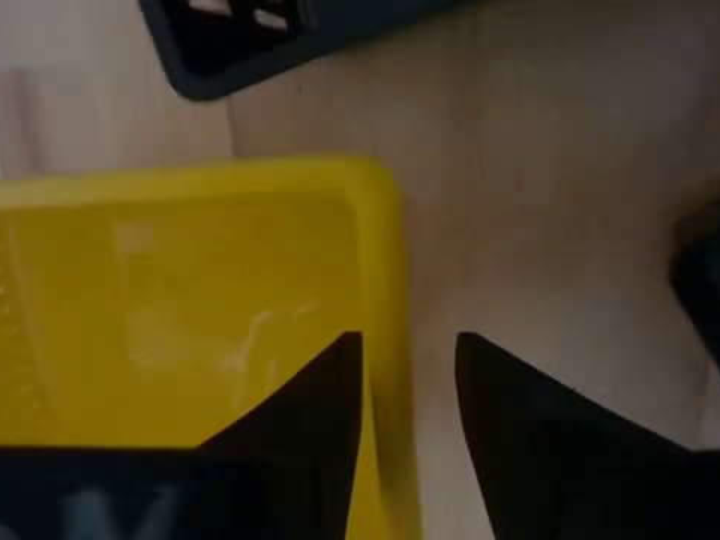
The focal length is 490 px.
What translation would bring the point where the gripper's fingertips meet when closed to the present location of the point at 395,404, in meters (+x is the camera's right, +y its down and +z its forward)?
(-0.006, 0.007, -0.012)

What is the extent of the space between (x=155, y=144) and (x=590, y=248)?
14.1 cm

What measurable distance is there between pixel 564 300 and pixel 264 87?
0.112m

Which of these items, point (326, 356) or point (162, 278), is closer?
point (326, 356)

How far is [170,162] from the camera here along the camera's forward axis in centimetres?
16.3

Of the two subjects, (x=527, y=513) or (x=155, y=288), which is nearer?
(x=527, y=513)

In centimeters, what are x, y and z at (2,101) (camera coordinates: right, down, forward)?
(-12.4, -5.8, 17.0)

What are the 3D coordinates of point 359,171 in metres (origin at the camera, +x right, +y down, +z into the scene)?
(0.000, -0.018, 0.090)

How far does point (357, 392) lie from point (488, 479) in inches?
1.09

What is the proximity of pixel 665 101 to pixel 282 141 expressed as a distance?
0.108 metres

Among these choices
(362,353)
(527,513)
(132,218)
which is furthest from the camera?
(132,218)

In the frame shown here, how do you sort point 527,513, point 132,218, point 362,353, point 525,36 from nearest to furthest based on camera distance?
point 527,513 → point 362,353 → point 525,36 → point 132,218

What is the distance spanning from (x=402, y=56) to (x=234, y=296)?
3.53 inches

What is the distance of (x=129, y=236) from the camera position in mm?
161

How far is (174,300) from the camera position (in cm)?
16.4

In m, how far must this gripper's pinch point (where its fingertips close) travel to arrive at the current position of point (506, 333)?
0.054

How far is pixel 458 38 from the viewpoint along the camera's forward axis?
0.133 m

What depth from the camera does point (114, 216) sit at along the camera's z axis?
160 millimetres

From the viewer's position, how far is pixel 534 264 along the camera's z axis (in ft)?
0.473

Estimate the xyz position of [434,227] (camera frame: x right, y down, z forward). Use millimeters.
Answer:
(23, -13, 148)

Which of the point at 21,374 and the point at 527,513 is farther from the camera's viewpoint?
the point at 21,374

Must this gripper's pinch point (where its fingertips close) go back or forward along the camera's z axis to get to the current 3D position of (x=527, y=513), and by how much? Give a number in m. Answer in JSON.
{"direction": "back", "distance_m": 0.039}

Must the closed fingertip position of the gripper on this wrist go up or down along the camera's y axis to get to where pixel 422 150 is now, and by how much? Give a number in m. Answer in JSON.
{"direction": "up", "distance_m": 0.055}

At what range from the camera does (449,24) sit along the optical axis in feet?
0.436

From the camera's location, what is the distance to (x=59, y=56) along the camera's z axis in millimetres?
162

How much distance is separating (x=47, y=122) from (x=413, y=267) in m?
0.135

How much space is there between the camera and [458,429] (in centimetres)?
16.5
